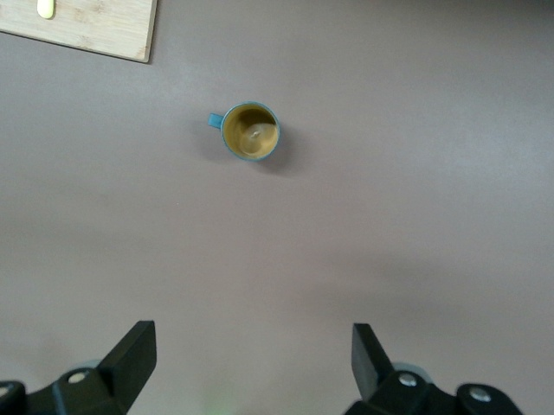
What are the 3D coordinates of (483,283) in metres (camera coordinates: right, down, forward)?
(0.364, 0.133, 0.592)

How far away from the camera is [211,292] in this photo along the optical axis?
60.8 cm

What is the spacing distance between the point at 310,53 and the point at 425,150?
24.9cm

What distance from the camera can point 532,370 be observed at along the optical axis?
24.25 inches

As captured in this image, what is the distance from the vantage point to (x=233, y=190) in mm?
576

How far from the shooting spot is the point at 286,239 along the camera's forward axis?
588 millimetres

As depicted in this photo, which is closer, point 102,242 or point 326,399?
point 102,242

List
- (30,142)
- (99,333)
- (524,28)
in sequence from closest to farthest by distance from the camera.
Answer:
(524,28), (30,142), (99,333)

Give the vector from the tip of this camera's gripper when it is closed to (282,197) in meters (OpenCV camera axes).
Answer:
(0.017, -0.079, 0.412)

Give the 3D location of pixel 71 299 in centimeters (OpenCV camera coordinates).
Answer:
(-38.6, 16.9, 61.7)

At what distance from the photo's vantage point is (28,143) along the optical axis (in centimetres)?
57.1

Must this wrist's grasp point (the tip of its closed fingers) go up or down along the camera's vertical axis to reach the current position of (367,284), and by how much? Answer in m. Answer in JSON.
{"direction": "down", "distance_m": 0.075}

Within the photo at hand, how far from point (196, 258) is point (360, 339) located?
0.501 meters

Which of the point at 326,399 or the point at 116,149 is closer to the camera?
the point at 116,149

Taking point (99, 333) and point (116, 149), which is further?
point (99, 333)

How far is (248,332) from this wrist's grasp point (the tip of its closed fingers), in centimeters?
48.7

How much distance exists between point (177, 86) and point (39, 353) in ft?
1.867

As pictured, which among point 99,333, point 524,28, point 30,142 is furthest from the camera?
point 99,333

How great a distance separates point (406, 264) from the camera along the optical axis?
1.935 ft

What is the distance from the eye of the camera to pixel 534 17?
1.706 feet

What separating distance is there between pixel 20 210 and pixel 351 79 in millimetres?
618

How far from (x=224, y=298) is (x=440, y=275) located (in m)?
0.388

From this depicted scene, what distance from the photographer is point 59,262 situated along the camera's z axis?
60.5 centimetres

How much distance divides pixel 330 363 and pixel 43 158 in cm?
63.1

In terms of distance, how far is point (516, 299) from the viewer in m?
0.595

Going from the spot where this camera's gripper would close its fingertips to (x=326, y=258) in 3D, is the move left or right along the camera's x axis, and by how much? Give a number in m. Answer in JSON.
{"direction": "right", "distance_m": 0.095}

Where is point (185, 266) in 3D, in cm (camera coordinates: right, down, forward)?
(-16.8, 10.4, 60.1)
